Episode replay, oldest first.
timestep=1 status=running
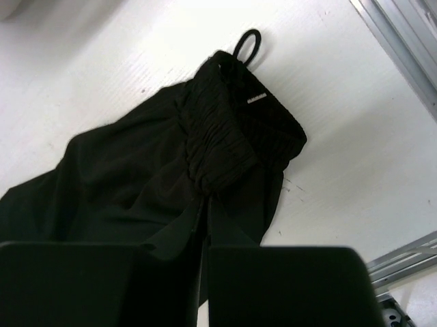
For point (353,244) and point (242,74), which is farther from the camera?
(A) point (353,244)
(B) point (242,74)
(A)
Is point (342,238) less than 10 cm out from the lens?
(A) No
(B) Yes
(A)
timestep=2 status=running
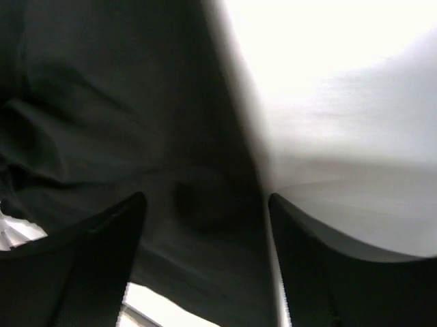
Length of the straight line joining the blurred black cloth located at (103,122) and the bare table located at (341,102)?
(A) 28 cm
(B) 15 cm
(B)
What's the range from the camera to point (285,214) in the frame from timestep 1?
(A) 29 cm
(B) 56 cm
(A)
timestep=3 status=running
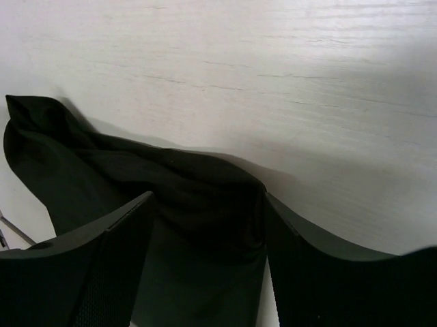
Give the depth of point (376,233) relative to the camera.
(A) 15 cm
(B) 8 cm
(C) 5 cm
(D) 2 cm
(A)
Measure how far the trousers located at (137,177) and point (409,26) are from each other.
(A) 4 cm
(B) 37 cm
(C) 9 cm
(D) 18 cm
(D)
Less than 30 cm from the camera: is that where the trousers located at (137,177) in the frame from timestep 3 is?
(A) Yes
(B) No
(A)
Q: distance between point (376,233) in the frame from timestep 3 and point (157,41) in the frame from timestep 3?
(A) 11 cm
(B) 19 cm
(B)
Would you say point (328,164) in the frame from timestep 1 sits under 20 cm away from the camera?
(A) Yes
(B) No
(B)
